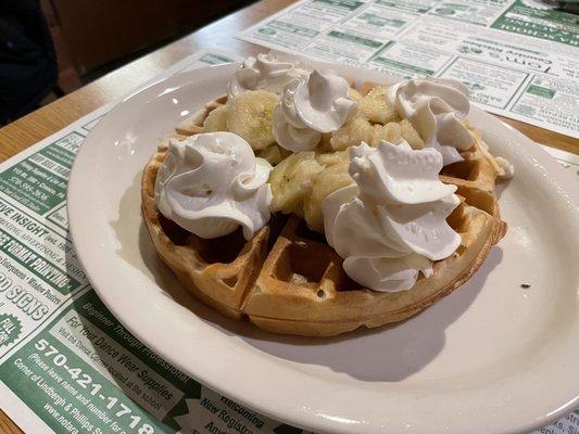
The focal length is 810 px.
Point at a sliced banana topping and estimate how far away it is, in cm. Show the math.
Location: (253, 117)
Opposite edges: (250, 90), (255, 150)
Size in pixels = √((255 - 250)² + (150 - 90)²) = 60 px
Physical size ≈ 3.3 cm
Depth = focal length · physical size / size in pixels = 810 · 3.3 / 60 = 44.5 cm
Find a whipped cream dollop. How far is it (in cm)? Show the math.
Location: (391, 216)
Opposite edges: (379, 290), (403, 141)
Size in pixels = √((403 - 379)² + (290 - 141)²) = 151 px
Physical size ≈ 7.0 cm
Depth = focal length · physical size / size in pixels = 810 · 7.0 / 151 = 37.5 cm
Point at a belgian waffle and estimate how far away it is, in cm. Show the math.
Location: (311, 266)
Opposite edges: (171, 266), (503, 233)
Size in pixels = √((503 - 171)² + (266 - 233)²) = 334 px
Physical size ≈ 16.5 cm
Depth = focal length · physical size / size in pixels = 810 · 16.5 / 334 = 40.0 cm
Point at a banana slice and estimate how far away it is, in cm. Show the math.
Location: (323, 191)
Opposite edges: (307, 226), (344, 152)
Size in pixels = √((344 - 307)² + (226 - 152)²) = 83 px
Physical size ≈ 4.1 cm
Depth = focal length · physical size / size in pixels = 810 · 4.1 / 83 = 40.0 cm
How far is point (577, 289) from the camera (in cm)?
40.3
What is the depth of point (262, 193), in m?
0.407
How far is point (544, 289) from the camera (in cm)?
41.5
